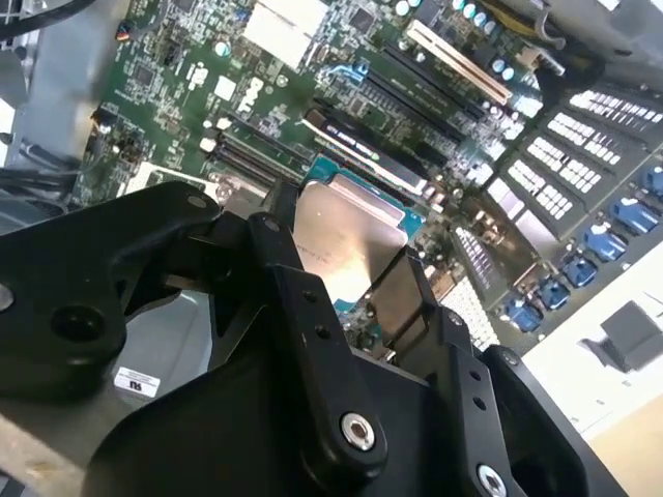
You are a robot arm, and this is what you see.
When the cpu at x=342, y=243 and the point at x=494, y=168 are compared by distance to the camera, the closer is the cpu at x=342, y=243.
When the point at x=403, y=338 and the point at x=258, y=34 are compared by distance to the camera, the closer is the point at x=403, y=338.
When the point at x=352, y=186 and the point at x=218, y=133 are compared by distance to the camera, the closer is the point at x=352, y=186.
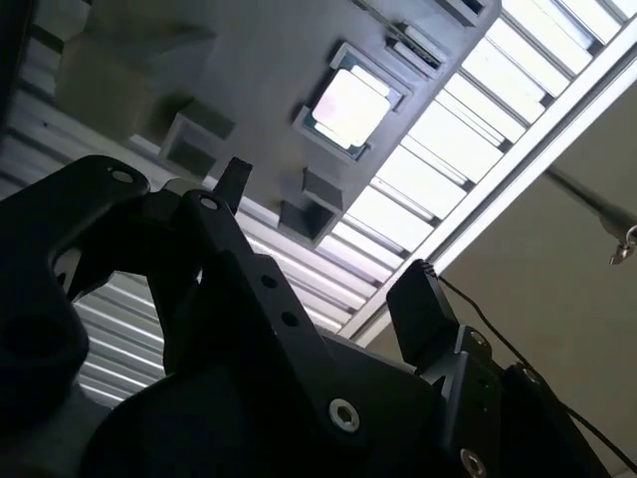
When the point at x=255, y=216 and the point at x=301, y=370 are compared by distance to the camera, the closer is the point at x=301, y=370.
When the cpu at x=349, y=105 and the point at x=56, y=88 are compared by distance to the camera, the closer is the point at x=56, y=88.
